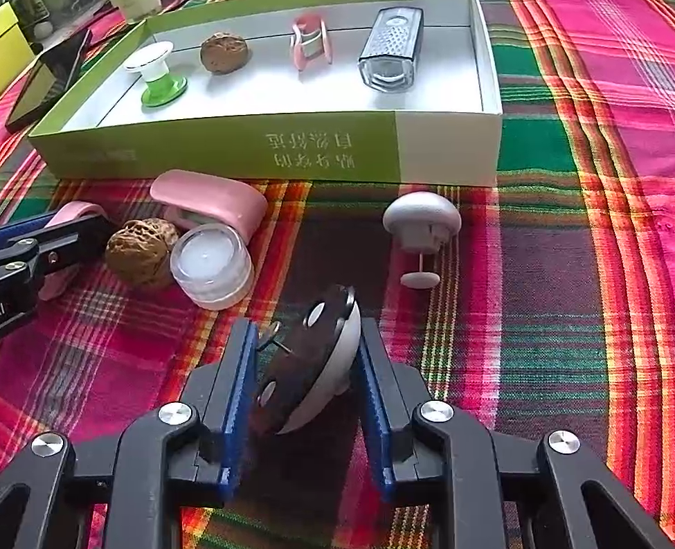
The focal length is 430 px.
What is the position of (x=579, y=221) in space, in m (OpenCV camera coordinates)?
(0.092, -0.017, 0.142)

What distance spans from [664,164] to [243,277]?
18.7cm

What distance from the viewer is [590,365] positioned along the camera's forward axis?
0.114 metres

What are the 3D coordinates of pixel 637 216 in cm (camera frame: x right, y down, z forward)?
(12.0, -1.9, 13.7)

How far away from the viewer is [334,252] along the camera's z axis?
0.507ft

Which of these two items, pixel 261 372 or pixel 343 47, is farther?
pixel 343 47

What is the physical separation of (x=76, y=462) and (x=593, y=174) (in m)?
0.195

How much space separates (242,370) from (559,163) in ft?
0.483

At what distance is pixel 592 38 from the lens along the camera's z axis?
0.687 ft

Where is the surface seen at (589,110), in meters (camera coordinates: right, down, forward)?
(0.126, -0.076, 0.172)

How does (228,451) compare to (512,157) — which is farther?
(512,157)

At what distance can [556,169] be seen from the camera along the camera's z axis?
0.513ft

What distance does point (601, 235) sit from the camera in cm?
13.6

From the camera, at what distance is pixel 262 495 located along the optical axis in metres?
0.111

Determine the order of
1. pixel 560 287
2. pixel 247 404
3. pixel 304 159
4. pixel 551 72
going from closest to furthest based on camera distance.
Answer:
1. pixel 247 404
2. pixel 560 287
3. pixel 304 159
4. pixel 551 72

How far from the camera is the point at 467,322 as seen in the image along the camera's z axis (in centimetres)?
13.1

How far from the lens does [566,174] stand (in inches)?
6.07

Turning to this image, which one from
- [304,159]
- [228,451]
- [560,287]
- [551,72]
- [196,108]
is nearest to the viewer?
[228,451]

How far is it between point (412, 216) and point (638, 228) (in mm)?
94

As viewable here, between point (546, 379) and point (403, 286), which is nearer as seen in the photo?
point (546, 379)

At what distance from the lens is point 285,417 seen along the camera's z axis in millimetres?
103

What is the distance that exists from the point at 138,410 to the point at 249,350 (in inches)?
2.31

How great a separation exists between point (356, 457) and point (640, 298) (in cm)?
10.7
